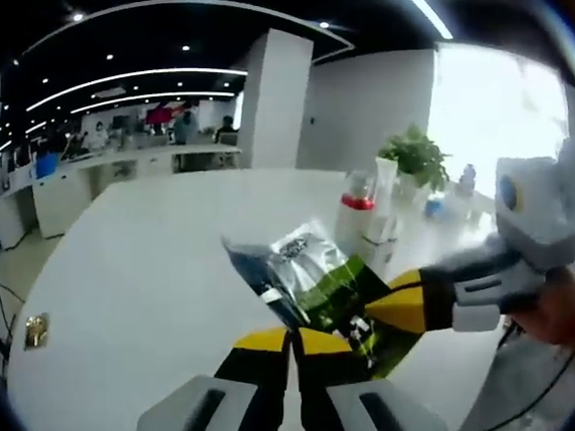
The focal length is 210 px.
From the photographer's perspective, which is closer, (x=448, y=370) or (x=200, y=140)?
(x=448, y=370)

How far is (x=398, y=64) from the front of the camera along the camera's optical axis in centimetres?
189.1

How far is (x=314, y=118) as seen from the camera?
3339 mm

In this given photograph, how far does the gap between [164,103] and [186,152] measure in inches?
139.74

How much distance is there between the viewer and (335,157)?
3.057m

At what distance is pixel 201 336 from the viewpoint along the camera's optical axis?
192 millimetres

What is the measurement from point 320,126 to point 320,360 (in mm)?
3562

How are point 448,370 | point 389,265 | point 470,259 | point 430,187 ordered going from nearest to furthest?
point 470,259 → point 448,370 → point 389,265 → point 430,187

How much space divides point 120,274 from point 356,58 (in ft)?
11.465

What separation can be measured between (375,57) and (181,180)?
2.923 meters

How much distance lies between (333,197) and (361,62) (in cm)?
282.7

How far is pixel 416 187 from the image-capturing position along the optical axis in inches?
33.59

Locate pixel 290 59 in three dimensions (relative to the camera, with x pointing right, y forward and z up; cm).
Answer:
(1.2, 230.1, 209.9)

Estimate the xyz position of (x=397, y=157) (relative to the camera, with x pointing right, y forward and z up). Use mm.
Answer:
(534, 921, 295)

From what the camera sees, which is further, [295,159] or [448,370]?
[295,159]

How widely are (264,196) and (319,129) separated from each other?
298.3 centimetres

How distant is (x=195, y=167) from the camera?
302.1 centimetres

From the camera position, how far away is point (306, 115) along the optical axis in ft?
11.513

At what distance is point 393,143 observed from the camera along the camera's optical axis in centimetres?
95.0

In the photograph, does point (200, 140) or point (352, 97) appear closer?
point (352, 97)

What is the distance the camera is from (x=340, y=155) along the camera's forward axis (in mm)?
2970

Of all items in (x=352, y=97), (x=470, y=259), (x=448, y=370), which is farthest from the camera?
(x=352, y=97)

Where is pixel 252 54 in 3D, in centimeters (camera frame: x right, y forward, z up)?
(-52.4, 244.1, 237.0)
